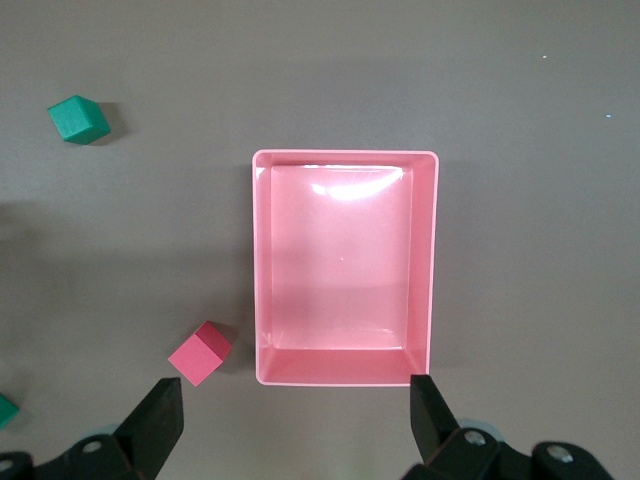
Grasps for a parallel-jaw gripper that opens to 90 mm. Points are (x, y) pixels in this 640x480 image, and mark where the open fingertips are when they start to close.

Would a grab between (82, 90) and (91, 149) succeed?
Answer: Yes

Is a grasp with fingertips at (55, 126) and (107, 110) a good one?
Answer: Yes

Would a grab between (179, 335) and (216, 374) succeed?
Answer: Yes

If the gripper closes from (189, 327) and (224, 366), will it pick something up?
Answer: Yes

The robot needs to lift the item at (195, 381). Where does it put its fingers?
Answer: [[173, 344], [226, 365]]

